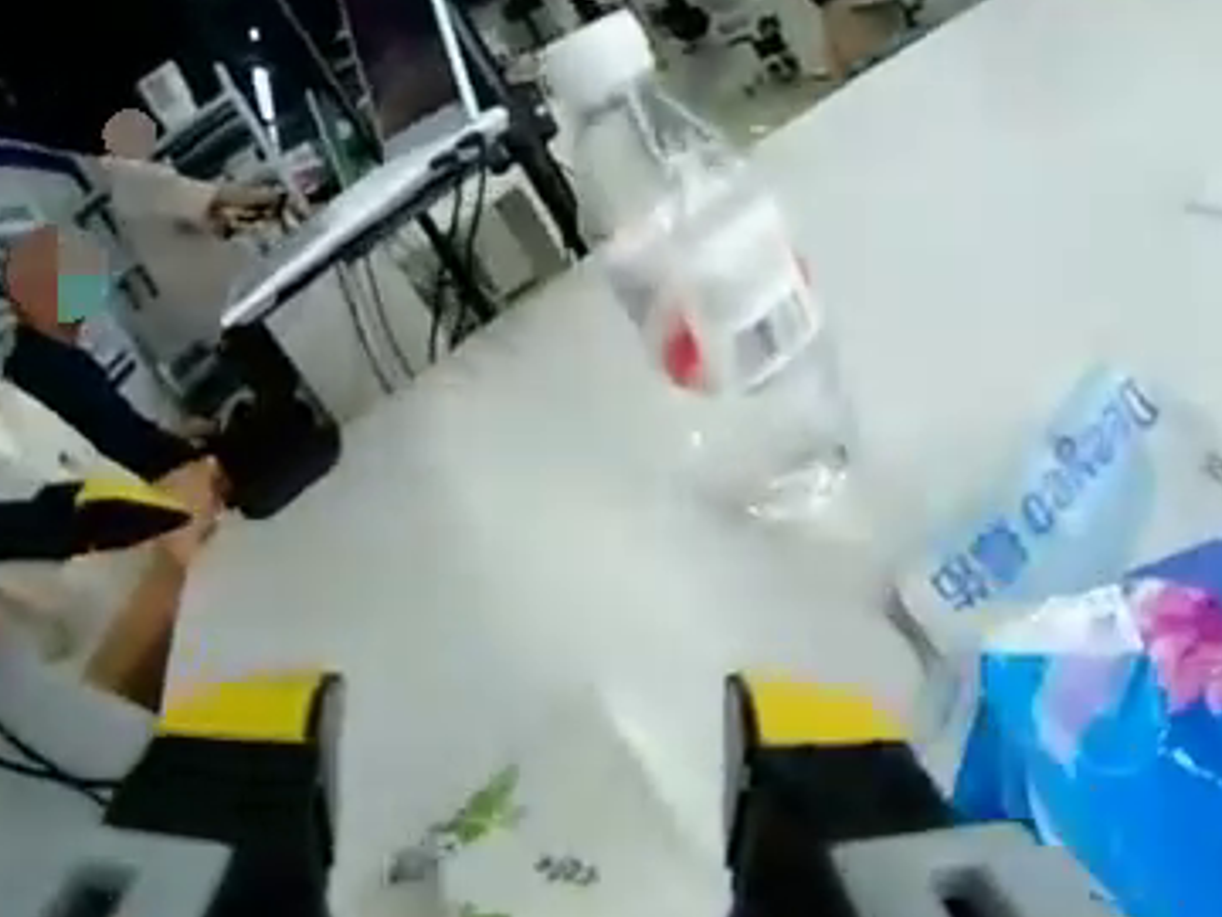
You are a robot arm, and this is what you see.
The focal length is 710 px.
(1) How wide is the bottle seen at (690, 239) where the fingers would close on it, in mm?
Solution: 55 millimetres wide.
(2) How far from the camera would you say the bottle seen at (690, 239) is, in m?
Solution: About 0.193 metres from the camera.
